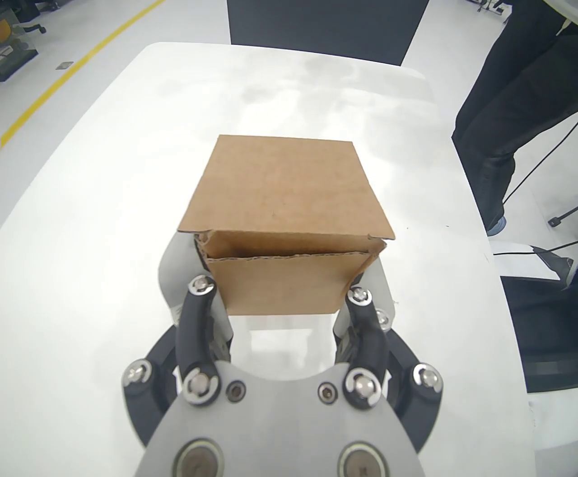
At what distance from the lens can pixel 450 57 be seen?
2.07 m

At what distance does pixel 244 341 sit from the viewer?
0.20m

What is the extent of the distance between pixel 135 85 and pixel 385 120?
1.431 feet

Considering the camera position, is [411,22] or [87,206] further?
[411,22]

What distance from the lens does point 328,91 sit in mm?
376

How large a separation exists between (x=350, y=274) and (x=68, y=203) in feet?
1.10

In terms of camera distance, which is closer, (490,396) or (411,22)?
(490,396)

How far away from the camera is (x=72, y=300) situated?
0.20 metres

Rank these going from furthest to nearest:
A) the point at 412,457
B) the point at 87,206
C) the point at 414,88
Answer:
1. the point at 414,88
2. the point at 87,206
3. the point at 412,457

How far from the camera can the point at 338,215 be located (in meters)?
0.09

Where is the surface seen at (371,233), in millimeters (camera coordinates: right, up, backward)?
(34, 3, -82)

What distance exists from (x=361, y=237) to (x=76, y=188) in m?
0.35

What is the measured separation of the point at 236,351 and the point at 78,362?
0.14m

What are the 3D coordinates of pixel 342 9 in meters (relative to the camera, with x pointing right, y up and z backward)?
(0.220, 0.852, -0.727)

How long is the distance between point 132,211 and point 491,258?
0.43 metres

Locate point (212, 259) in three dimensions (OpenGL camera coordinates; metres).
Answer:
(-0.028, -0.007, -0.087)

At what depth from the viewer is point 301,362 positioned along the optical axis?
18.9 centimetres

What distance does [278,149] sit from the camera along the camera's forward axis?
0.377ft

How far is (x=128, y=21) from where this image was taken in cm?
201.3

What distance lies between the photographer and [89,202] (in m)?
0.25

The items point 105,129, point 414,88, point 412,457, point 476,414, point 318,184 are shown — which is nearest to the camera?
point 412,457

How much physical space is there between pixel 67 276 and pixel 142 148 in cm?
18.8

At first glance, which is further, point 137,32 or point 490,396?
point 137,32
